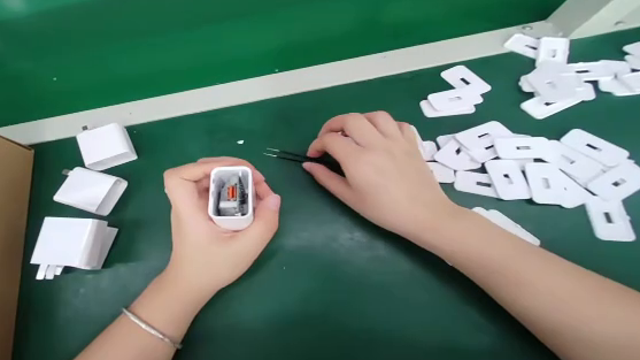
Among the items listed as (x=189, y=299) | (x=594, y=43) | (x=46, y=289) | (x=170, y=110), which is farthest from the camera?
(x=594, y=43)

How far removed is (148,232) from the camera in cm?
35.0

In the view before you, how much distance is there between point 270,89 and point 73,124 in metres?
0.23

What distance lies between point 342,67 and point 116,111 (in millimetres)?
269

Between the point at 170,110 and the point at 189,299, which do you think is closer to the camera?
the point at 189,299

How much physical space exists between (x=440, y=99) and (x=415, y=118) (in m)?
0.04

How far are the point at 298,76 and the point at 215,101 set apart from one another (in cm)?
10.2

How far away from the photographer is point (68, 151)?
0.35 m

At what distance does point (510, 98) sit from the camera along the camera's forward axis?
41.7 centimetres

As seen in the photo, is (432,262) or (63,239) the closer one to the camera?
(63,239)

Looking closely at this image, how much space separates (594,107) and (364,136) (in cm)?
24.6

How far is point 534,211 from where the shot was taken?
0.38m

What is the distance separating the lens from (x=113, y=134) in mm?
345

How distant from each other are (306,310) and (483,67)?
1.219ft

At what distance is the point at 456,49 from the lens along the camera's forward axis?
432mm

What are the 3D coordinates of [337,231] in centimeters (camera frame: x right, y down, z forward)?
(1.3, 6.0, 35.5)

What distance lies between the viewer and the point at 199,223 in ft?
0.81

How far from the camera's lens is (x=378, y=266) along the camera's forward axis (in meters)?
0.35

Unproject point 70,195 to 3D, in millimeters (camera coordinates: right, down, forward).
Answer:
(-243, 23, 317)

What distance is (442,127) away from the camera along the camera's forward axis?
399 millimetres

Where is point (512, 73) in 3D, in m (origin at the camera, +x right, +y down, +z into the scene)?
(0.194, -0.150, 0.428)

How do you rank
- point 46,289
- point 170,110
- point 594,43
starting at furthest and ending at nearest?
point 594,43 → point 170,110 → point 46,289

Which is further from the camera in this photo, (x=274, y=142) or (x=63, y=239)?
(x=274, y=142)
